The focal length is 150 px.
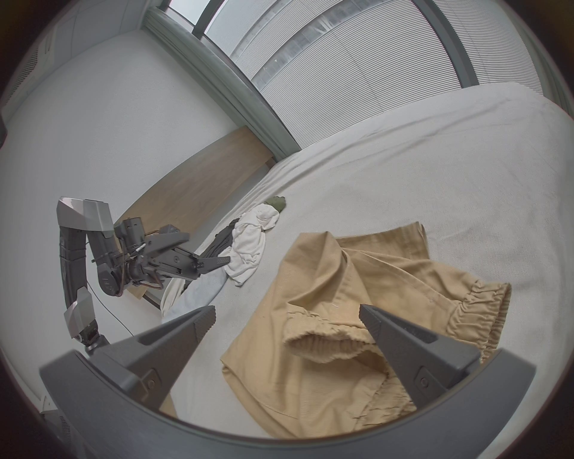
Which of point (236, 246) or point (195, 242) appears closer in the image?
point (236, 246)

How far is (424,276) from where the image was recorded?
4.06 inches

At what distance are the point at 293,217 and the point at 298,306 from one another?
0.297 meters

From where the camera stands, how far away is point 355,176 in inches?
13.84

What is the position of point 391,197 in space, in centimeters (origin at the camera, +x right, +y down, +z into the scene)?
(17.8, -5.6, 23.0)

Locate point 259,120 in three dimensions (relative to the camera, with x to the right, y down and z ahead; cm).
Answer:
(-22.6, -90.1, 110.1)

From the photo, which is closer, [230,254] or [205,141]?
[230,254]

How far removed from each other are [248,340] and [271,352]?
1.82 inches

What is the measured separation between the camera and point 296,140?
125.9 cm

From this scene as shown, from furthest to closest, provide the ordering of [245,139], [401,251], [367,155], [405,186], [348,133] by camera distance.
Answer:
[245,139]
[348,133]
[367,155]
[405,186]
[401,251]

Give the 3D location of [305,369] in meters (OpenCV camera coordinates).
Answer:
(0.016, 0.118, 0.105)

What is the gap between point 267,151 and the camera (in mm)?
1321

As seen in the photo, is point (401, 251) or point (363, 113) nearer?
point (401, 251)

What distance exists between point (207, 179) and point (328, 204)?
942 millimetres

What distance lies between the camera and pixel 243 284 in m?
0.336

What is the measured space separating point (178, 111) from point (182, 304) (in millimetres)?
1367

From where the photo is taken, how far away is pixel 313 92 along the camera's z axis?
89.5 cm

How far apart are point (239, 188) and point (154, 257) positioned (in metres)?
1.038

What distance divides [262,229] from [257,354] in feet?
1.110

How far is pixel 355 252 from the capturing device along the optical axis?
6.58 inches

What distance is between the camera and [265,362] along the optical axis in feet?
0.421

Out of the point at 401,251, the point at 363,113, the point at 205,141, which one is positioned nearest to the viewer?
the point at 401,251

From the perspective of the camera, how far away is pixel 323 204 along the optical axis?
0.356 meters
